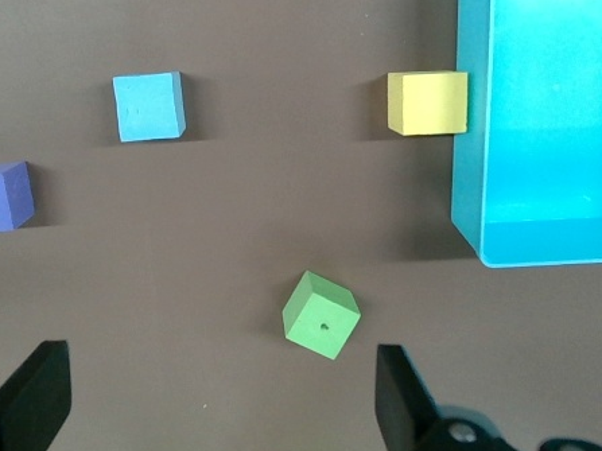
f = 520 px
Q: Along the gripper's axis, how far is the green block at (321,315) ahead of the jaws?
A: 373 millimetres
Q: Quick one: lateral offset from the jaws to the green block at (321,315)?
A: 77 millimetres right
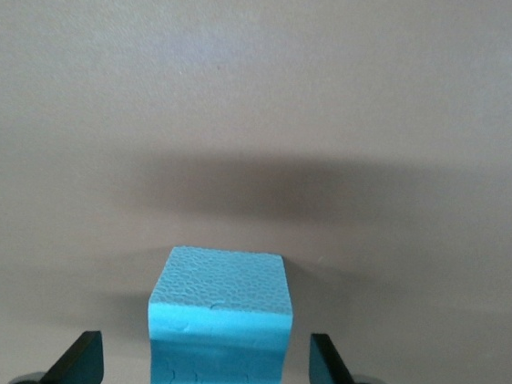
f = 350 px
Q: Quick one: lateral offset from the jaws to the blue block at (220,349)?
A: 6 millimetres right
